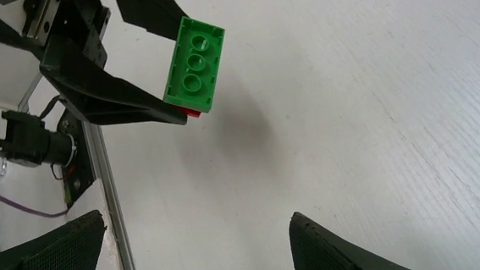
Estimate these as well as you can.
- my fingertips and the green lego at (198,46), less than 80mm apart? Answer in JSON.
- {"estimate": false}
